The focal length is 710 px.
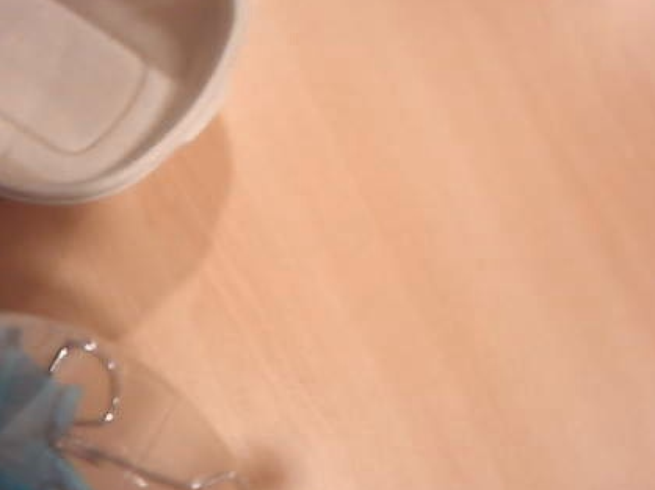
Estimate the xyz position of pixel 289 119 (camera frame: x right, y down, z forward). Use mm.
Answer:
(-16, -53, 301)

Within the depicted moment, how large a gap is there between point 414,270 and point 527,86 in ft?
0.348

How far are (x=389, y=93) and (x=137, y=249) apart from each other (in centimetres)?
12.9

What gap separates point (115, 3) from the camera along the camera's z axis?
294mm

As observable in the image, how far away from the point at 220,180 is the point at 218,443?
103 mm

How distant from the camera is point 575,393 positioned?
0.996 ft

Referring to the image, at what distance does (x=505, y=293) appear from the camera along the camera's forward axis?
0.306 metres

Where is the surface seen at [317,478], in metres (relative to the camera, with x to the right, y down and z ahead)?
(-0.004, 0.088, 0.269)

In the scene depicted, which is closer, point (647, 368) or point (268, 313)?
point (268, 313)

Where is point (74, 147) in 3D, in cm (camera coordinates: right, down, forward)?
(-9.8, -3.8, 27.6)

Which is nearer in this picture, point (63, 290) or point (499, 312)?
point (63, 290)

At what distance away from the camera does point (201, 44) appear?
0.937 ft

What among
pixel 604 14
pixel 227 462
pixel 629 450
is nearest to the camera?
pixel 227 462

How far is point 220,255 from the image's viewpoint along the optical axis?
0.918ft

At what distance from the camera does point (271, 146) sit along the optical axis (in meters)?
0.296

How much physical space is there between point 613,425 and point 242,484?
0.521ft

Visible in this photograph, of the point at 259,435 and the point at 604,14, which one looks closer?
the point at 259,435

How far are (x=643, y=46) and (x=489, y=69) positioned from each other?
3.34 inches

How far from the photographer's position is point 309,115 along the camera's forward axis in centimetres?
30.3

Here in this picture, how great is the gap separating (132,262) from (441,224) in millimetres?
129

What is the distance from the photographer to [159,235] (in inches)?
10.86

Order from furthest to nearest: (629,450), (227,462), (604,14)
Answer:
(604,14) → (629,450) → (227,462)

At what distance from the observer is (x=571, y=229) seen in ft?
1.055
